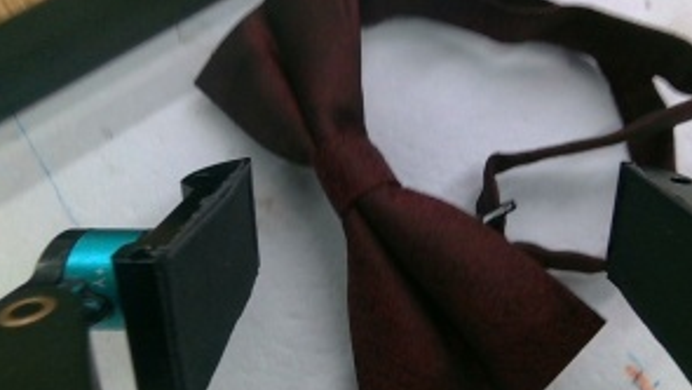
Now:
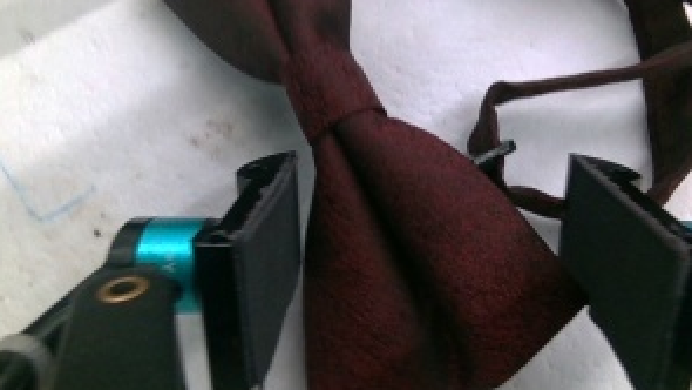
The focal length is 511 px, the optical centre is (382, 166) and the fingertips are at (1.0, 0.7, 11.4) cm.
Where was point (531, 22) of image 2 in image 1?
[524, 100]
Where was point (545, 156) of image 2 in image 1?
[541, 216]
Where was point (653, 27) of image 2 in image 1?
[631, 97]
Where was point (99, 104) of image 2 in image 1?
[164, 187]
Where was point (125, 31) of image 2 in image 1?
[184, 127]
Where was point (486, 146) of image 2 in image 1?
[490, 207]
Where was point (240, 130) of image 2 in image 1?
[278, 205]
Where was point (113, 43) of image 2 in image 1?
[175, 137]
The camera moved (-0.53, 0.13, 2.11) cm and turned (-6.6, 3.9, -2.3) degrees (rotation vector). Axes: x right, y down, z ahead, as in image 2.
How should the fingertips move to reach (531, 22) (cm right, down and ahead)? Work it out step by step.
Match in image 1: (524, 100)
Lens distortion: small
With the camera's turn undone = (524, 100) rotated by (6.6, -3.9, 2.3) degrees = (493, 46)
Shift in x = 493 - 531 = -38 px
Pixels from centre = 493 - 382 = 111 px
Depth = (focal length * move right - pixels from centre * move ahead) / shift = (511 * (-0.53) - 111 * 2.11) / (-38) = (-270.83 - 234.21) / (-38) = -505.04 / (-38) = 13.3 cm
Right of the camera = (x - centre x) * depth / focal length = (531 - 382) * 13.3 / 511 = 3.9 cm
Down from the camera = (y - centre y) * depth / focal length = (22 - 166) * 13.3 / 511 = -3.7 cm
Offset = (right, down, depth) - fingertips = (3.9, -3.7, 13.3) - (1.0, 0.7, 11.4) = (2.9, -4.4, 1.9) cm
Is that point where the fingertips would close? no
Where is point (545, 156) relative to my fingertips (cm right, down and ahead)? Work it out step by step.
Match in image 1: (541, 216)
Lens distortion: small
With the camera's turn undone = (541, 216) rotated by (6.6, -3.9, 2.3) degrees = (502, 162)
Shift in x = 502 - 545 = -43 px
Pixels from centre = 502 - 382 = 120 px
Depth = (focal length * move right - pixels from centre * move ahead) / shift = (511 * (-0.53) - 120 * 2.11) / (-43) = (-270.83 - 253.2) / (-43) = -524.03 / (-43) = 12.2 cm
Right of the camera = (x - centre x) * depth / focal length = (545 - 382) * 12.2 / 511 = 3.9 cm
Down from the camera = (y - centre y) * depth / focal length = (156 - 166) * 12.2 / 511 = -0.2 cm
Offset = (right, down, depth) - fingertips = (3.9, -0.2, 12.2) - (1.0, 0.7, 11.4) = (2.9, -0.9, 0.8) cm
Is that point where the fingertips would close? maybe
